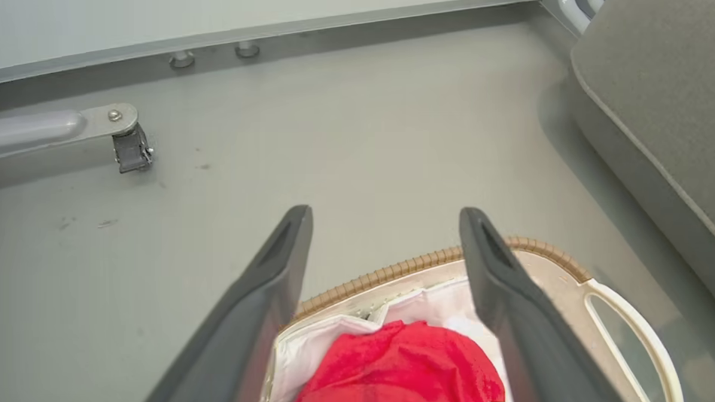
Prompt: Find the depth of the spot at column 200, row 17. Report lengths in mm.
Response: approx. 494 millimetres

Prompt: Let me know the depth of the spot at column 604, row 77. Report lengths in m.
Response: approx. 0.435 metres

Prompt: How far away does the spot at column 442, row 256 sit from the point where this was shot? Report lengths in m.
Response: approx. 0.287 metres

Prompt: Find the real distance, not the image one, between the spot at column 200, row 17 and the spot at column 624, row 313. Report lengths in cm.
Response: approx. 57.7 centimetres

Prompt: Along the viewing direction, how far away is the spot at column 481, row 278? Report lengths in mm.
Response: approx. 87 millimetres

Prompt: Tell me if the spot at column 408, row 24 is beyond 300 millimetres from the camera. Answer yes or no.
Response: yes

